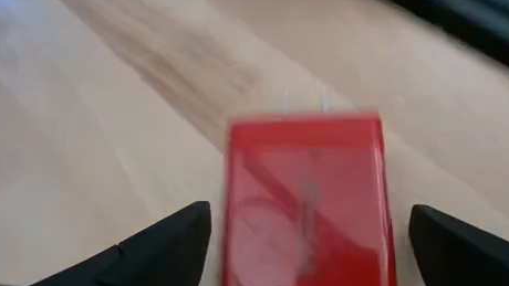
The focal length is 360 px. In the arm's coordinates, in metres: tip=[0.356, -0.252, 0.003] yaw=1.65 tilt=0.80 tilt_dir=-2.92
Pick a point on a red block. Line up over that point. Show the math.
Red block: pixel (308, 216)
Where the gripper would land: (308, 218)
Error right in the picture ≈ 0.001 m
Error up in the picture ≈ -0.004 m
Picture right, in the arm's axes = (cos(yaw), sin(yaw)) = (cos(1.65), sin(1.65)) = (-0.079, 0.997)
Picture up, in the arm's axes = (-sin(yaw), cos(yaw)) = (-0.997, -0.079)
Move = error right × picture right + error up × picture up = 0.001 × (-0.079, 0.997) + (-0.004) × (-0.997, -0.079) = (0.004, 0.001) m
Goal = tip + move = (0.356, -0.252) + (0.004, 0.001) = (0.360, -0.251) m
Distance to move = √(0.004² + 0.001²) = 0.004 m
Lined up already (within 0.02 m)? 0.004 < 0.02, so yes
